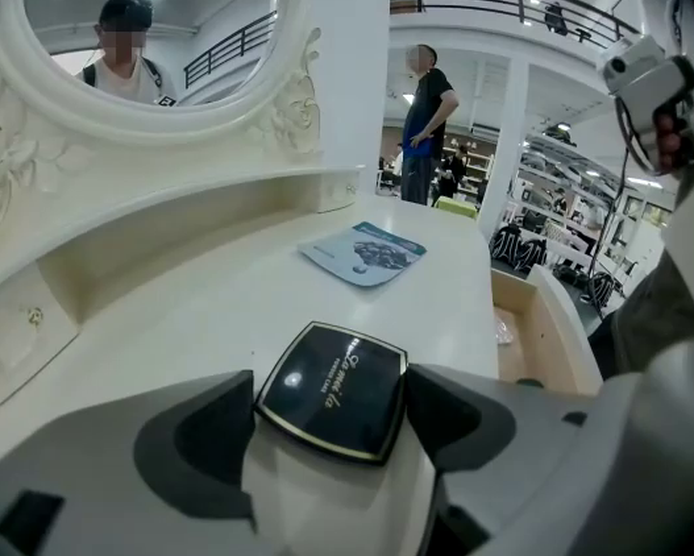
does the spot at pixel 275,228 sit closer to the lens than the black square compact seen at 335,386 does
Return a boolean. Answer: false
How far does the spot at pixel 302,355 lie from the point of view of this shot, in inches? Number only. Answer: 4.2
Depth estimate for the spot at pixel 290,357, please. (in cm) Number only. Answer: 10.4
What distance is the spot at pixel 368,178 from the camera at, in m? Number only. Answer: 0.856
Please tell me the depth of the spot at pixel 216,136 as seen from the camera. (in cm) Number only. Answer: 22.4
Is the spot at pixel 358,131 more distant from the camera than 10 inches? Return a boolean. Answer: true
